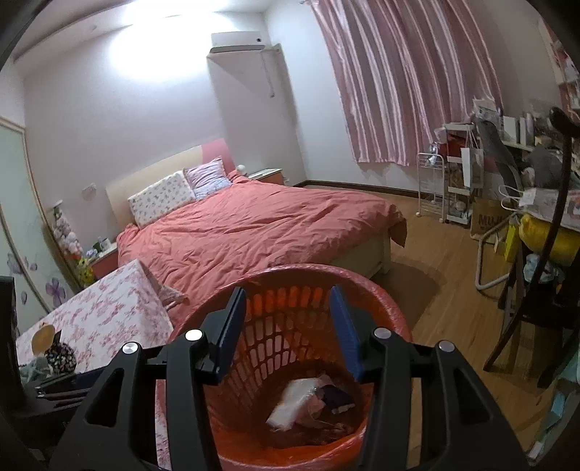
the pale bag at pixel column 295, row 400 distance to camera:
0.28 metres
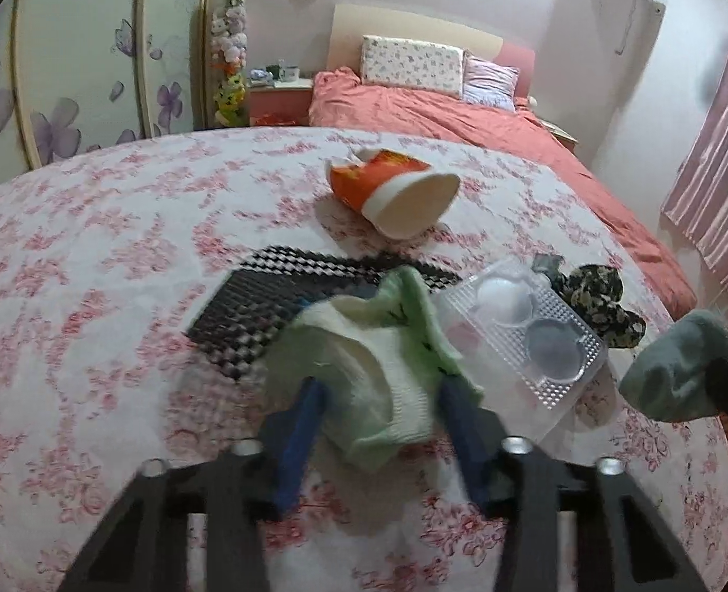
the surface at column 396, row 316 distance to camera:
0.13 metres
